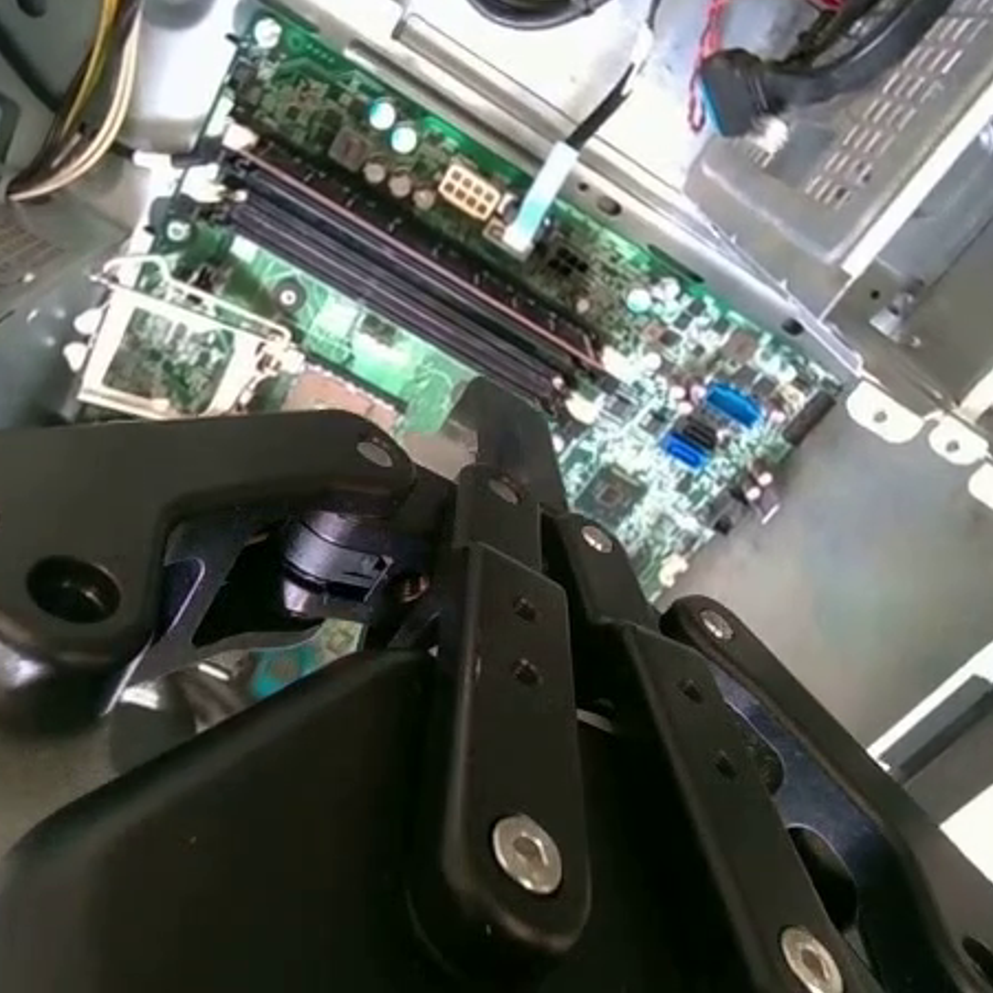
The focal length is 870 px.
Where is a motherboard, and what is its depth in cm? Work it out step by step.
Location: (340, 274)
Edge pixels: (173, 198), (759, 516)
Size in the image = √((759 − 173)² + (516 − 198)²) = 667 px
True size ≈ 24.6 cm
Distance from the camera = focal length × true size / size in the image = 870 × 24.6 / 667 = 32.1 cm
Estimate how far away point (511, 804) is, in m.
0.066
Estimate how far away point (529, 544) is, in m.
0.115
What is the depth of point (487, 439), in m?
0.141
